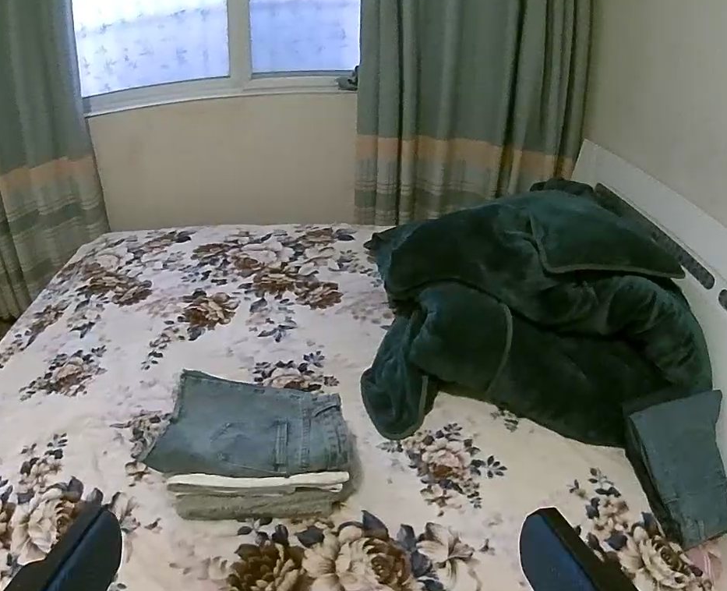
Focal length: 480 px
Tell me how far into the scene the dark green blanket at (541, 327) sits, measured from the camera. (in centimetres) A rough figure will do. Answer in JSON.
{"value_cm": 99}
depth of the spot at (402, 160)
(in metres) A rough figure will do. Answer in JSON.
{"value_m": 1.77}
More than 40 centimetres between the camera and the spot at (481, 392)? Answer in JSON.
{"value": true}
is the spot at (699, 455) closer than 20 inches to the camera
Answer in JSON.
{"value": false}
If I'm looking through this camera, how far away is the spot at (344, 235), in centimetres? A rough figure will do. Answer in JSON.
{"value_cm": 170}
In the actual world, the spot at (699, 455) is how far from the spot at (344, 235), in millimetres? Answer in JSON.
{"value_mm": 1303}
